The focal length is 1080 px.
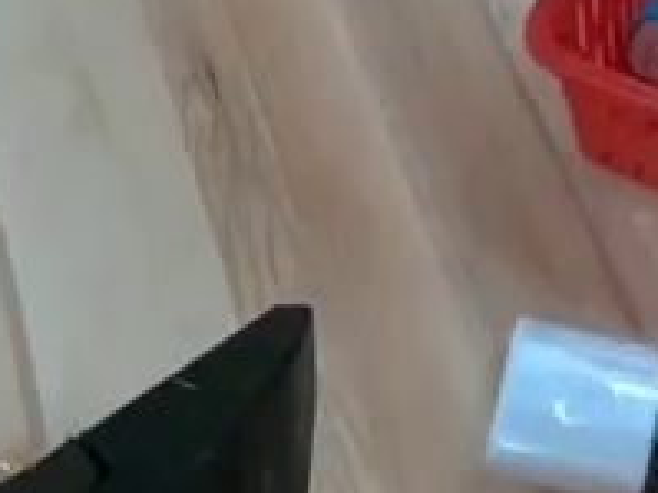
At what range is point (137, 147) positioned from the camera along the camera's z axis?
0.248 meters

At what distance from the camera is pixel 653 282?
0.225 meters

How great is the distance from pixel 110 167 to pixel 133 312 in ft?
0.116

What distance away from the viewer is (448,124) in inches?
9.54

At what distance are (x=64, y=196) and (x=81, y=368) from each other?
40mm

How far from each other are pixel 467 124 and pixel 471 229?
0.085 ft

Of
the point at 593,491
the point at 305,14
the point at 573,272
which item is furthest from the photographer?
the point at 305,14

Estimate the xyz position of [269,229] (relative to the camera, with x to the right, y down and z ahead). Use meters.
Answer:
(-0.012, -0.004, 0.238)

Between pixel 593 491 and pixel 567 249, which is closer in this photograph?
pixel 593 491

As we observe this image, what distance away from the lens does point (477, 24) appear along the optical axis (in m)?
0.250

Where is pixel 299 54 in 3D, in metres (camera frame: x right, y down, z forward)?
(-0.006, -0.045, 0.252)

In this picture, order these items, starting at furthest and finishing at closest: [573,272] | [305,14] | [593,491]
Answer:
[305,14] > [573,272] > [593,491]

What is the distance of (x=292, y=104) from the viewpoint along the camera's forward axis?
24.8 cm

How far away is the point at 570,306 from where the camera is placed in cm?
22.5

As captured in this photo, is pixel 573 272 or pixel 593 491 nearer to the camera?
pixel 593 491

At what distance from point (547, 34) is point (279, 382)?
0.113 meters

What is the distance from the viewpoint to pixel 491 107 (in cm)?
24.2

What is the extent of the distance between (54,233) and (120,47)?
1.88 inches

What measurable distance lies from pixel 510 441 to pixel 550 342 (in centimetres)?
1.9

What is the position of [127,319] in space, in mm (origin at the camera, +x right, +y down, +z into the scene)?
(-42, 15, 234)

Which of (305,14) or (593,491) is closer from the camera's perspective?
(593,491)

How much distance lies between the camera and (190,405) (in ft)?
0.274

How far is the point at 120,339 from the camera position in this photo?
0.233 meters
